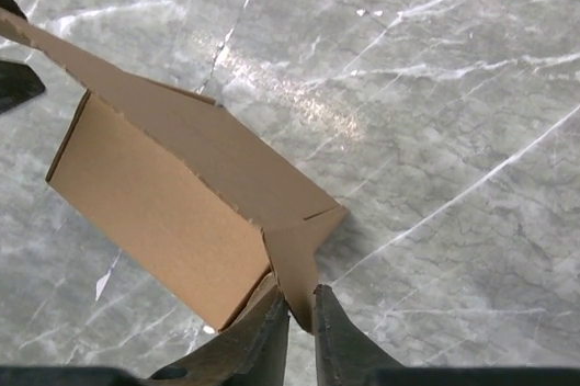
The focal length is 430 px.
<question>If I wanted my jaws lined up with the plain brown cardboard paper box at pixel (213, 212), how far would I slide sideways in millimeters? Use a full sentence.</question>
<answer>The left-right offset of the plain brown cardboard paper box at pixel (213, 212) with respect to the end effector is 37mm to the left.</answer>
<question>How far to go forward till I'm level with the plain brown cardboard paper box at pixel (213, 212) in millimeters? Use a full sentence.</question>
<answer>The forward offset of the plain brown cardboard paper box at pixel (213, 212) from the gripper's fingertips along the tool axis is 40mm.</answer>
